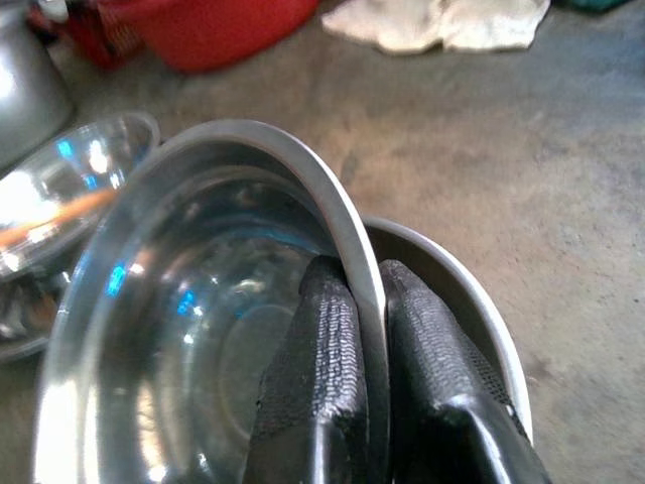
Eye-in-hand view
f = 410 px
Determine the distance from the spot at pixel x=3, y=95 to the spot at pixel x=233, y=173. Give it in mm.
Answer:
434 millimeters
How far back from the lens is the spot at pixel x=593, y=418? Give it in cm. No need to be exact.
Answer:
13 centimeters
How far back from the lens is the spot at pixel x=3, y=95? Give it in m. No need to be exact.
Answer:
0.43 meters
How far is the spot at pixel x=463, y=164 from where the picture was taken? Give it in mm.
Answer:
227 millimeters
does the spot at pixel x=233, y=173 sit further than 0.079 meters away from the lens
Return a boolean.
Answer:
true
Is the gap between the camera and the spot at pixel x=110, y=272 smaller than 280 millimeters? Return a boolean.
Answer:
true
